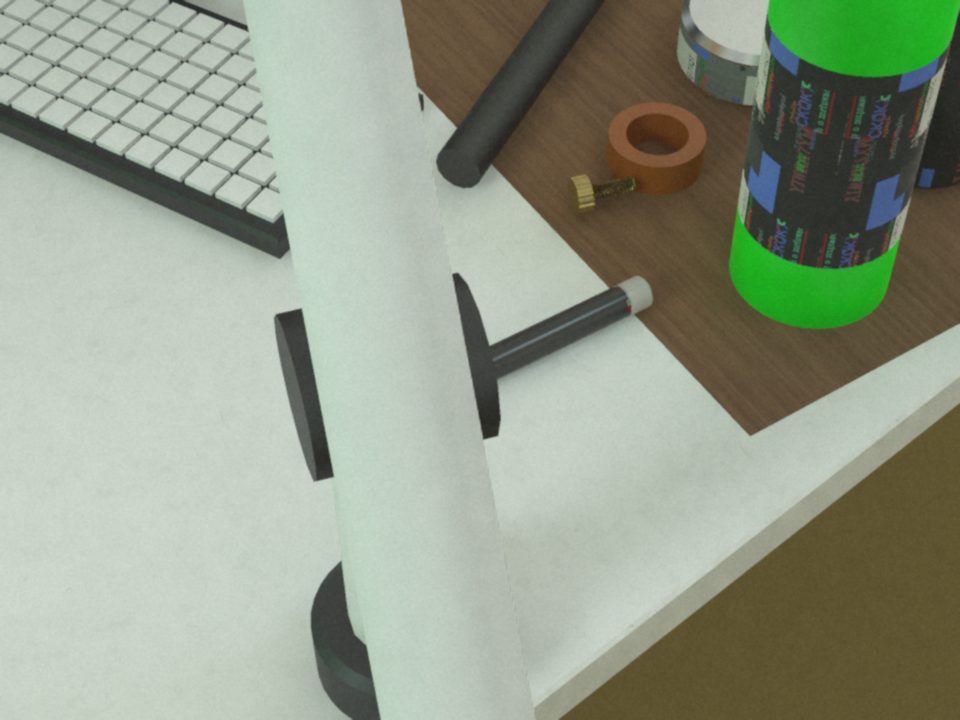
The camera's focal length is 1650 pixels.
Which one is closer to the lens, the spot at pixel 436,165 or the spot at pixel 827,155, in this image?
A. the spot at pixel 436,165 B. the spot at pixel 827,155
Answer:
B
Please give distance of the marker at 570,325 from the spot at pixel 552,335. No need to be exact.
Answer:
10 mm
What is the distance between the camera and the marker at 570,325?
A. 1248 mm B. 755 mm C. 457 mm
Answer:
B
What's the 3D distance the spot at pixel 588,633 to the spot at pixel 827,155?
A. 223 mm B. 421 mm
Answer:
A
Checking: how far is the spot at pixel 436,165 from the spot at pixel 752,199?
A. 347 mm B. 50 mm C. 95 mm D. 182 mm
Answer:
D
